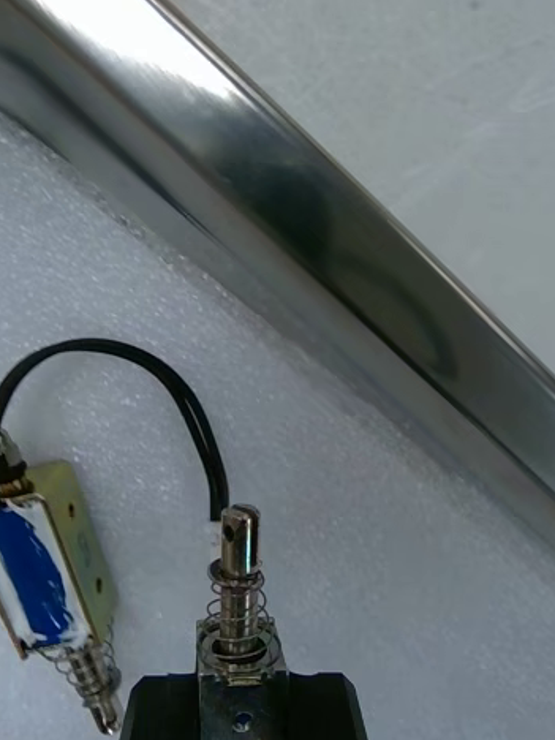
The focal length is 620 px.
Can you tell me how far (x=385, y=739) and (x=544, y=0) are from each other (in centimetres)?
14.2

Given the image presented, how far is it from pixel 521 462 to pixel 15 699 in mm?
107

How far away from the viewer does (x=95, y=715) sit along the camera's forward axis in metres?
0.110

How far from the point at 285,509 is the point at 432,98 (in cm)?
7.6

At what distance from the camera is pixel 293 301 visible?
0.096 m

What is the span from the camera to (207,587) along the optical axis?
0.388 ft

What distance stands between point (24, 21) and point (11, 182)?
0.107 ft

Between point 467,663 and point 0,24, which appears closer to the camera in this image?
point 0,24

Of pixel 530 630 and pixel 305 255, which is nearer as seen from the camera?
pixel 305 255

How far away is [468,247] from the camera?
0.112 metres

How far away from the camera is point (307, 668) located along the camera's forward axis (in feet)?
0.407

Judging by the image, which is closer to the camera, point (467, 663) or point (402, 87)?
point (402, 87)

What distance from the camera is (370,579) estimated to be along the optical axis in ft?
0.397

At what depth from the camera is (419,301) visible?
0.081 metres

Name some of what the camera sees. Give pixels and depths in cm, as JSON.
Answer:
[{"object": "tray", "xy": [356, 280], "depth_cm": 8.0}]

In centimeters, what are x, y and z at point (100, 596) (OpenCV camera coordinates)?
(-3.2, 4.1, 10.8)

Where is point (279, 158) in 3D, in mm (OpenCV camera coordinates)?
(0, -25, 75)

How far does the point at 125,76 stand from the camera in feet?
0.237
